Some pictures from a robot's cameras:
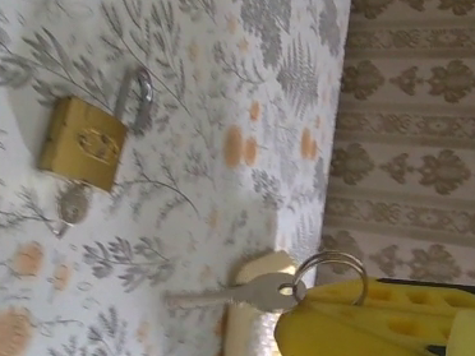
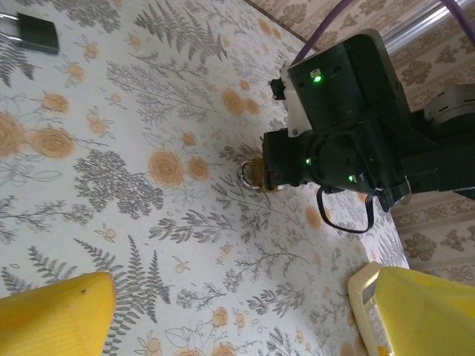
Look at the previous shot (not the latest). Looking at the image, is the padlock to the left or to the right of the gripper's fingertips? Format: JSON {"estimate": "left"}
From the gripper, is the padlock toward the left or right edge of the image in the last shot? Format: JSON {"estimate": "left"}
